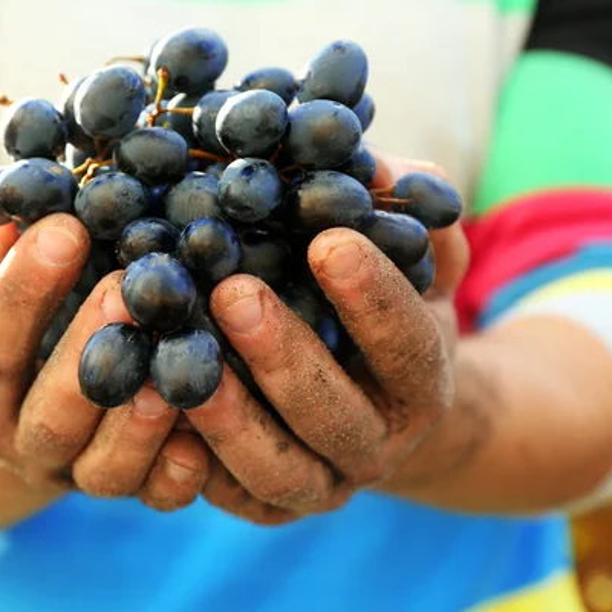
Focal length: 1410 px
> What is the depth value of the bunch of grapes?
15.4 inches
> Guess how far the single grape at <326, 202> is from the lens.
15.2 inches
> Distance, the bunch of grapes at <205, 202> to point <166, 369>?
2.0 inches
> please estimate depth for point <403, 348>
15.8 inches
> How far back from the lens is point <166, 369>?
14.8 inches
